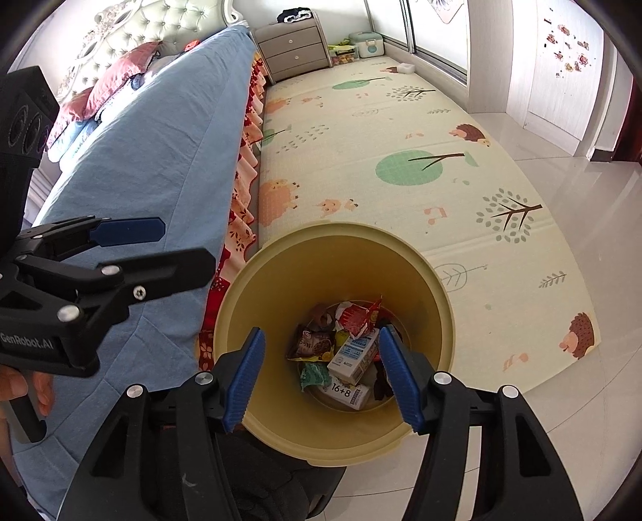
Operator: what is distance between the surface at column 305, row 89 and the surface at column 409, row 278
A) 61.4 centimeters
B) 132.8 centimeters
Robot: B
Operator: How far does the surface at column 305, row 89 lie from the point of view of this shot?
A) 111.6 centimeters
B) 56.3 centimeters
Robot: A
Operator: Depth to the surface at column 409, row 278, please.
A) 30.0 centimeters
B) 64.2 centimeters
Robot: A
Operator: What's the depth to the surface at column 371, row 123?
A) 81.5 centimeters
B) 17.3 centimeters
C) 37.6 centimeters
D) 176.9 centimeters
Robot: A
